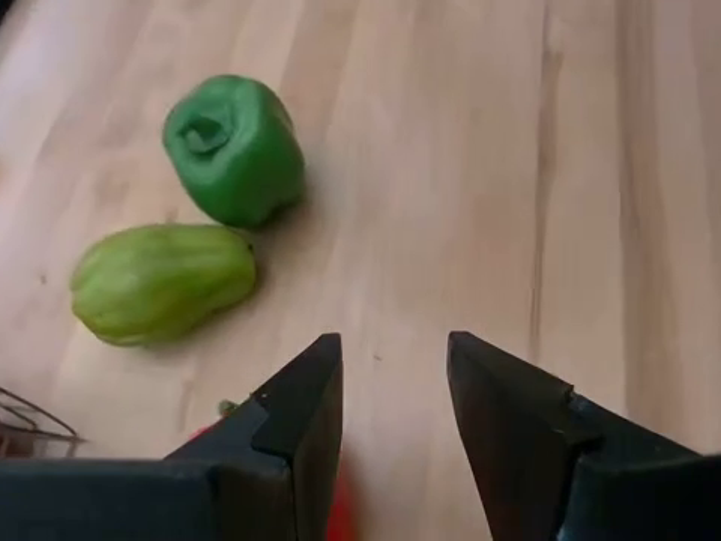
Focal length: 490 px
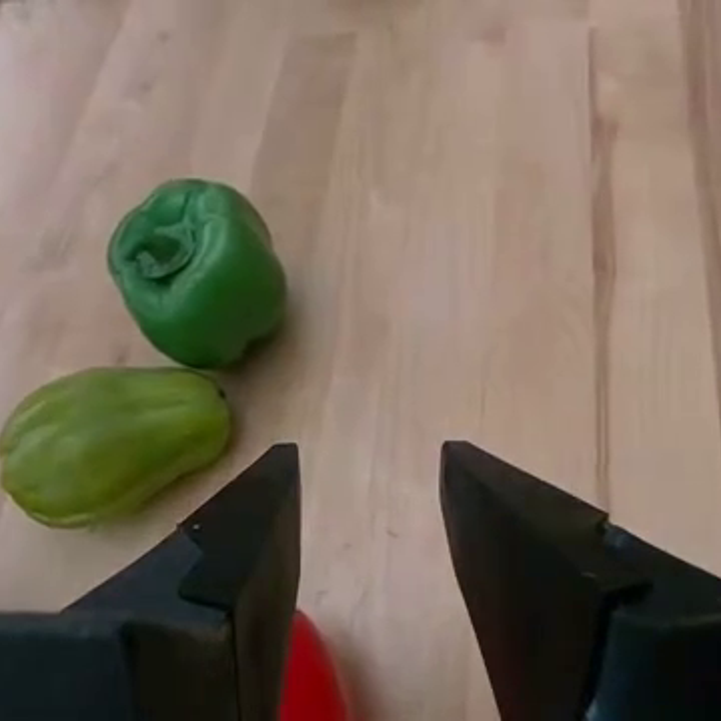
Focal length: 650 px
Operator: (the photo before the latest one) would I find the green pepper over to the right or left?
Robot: Left.
